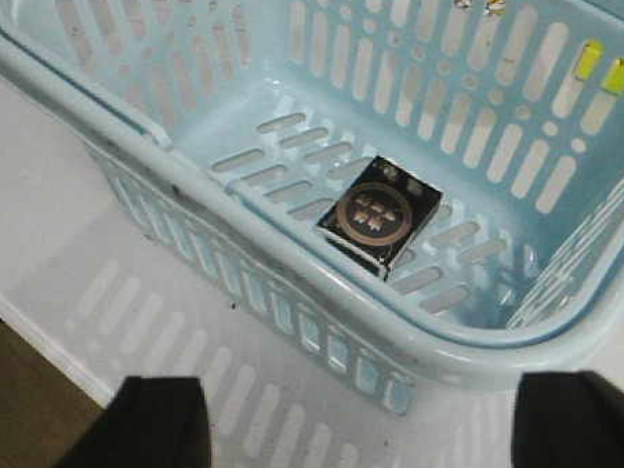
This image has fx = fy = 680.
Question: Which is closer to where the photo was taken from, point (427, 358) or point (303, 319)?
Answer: Point (427, 358)

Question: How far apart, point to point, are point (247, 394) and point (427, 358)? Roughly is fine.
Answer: 8 inches

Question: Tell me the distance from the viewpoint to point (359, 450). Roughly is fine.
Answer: 15 inches

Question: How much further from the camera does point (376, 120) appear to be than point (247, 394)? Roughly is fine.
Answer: 3 inches

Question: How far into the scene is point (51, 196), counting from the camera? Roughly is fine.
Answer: 19 inches

